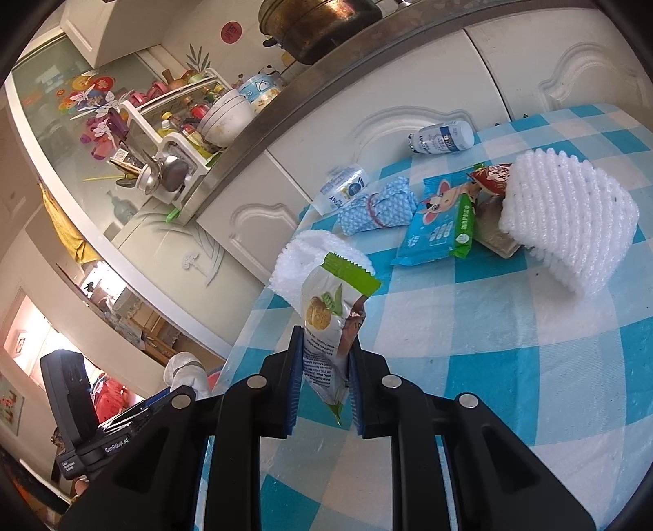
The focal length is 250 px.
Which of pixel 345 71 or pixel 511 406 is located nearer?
pixel 511 406

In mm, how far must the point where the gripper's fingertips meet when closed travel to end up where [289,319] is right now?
144

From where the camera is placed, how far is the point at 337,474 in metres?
0.119

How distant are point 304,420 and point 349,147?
15.65 inches

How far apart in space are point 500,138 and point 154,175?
697 mm

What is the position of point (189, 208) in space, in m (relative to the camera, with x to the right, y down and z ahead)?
(-0.402, -0.178, 0.636)

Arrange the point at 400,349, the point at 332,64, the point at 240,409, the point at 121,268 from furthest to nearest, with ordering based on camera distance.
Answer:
the point at 121,268, the point at 332,64, the point at 400,349, the point at 240,409

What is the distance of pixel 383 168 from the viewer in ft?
1.272

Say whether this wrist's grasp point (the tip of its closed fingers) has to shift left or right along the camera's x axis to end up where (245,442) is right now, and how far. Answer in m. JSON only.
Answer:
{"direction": "left", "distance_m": 0.022}

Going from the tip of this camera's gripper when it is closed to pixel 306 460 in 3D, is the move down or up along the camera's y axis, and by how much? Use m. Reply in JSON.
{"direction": "down", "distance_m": 0.095}

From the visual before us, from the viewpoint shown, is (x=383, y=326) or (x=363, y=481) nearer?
(x=363, y=481)

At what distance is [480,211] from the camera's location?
0.176 meters

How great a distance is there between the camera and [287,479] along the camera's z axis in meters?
0.131

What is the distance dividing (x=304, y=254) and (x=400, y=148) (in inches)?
11.02

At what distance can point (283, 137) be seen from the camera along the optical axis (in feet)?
1.350

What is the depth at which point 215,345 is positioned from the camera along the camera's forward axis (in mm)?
736

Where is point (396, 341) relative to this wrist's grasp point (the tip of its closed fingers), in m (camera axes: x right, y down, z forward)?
(0.047, 0.013, 0.037)

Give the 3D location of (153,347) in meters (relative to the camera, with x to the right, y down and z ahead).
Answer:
(-1.887, 0.837, 2.142)

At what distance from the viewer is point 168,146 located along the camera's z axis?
1.618 feet

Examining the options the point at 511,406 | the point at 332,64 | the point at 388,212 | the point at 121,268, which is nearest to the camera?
the point at 511,406

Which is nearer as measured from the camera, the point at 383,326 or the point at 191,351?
the point at 383,326

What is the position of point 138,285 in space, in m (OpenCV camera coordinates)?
(-0.557, 0.044, 0.585)

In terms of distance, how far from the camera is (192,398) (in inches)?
2.55

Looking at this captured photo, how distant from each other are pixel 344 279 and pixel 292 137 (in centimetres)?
39.6

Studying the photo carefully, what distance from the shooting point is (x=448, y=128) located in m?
0.256

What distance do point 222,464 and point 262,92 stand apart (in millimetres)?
698

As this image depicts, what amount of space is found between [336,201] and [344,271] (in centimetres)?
28.2
